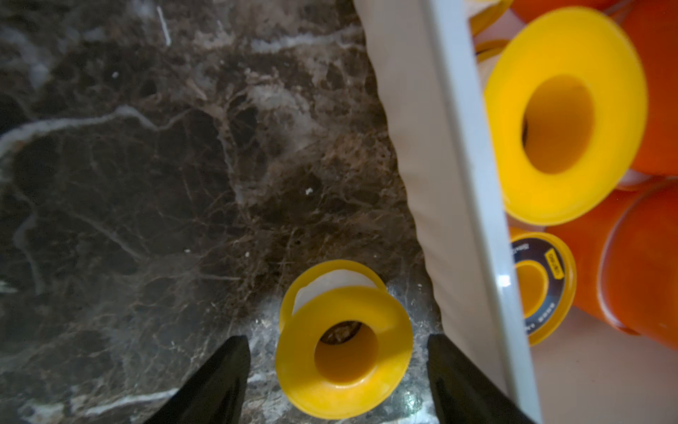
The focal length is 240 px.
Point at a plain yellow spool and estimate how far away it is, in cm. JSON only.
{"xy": [335, 380], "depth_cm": 9.9}
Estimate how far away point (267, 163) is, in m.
0.104
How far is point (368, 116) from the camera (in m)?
0.107
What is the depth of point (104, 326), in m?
0.104
